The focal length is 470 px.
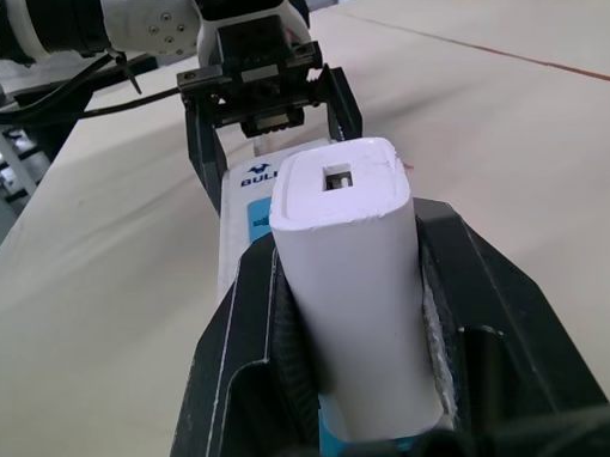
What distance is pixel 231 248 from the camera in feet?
0.534

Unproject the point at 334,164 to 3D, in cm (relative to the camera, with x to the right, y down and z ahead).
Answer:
(0.5, -1.1, 8.2)

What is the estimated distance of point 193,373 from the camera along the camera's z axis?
6.4 cm

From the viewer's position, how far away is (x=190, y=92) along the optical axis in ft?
0.744

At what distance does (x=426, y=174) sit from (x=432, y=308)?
179 mm

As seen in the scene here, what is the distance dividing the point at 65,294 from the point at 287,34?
0.178 m

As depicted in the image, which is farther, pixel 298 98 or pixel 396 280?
pixel 298 98

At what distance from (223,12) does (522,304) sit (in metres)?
0.202

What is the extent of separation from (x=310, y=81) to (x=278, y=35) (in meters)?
0.031

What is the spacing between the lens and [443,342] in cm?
6.5

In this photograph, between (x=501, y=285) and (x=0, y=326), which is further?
(x=0, y=326)

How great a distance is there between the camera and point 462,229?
0.243 ft

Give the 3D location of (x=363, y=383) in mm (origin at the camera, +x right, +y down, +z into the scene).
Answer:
(9, 25, 78)

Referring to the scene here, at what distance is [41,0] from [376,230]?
276mm

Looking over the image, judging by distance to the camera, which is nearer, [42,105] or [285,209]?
[285,209]

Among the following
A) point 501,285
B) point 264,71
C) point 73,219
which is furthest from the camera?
point 73,219

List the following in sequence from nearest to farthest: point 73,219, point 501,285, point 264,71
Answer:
point 501,285 < point 264,71 < point 73,219

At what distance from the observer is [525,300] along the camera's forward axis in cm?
6.2

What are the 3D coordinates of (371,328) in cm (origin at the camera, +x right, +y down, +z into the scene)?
(1.0, 1.5, 7.2)

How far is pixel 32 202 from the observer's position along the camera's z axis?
37.2cm

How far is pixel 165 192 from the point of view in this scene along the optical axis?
1.052 ft

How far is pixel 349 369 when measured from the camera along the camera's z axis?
0.076 m
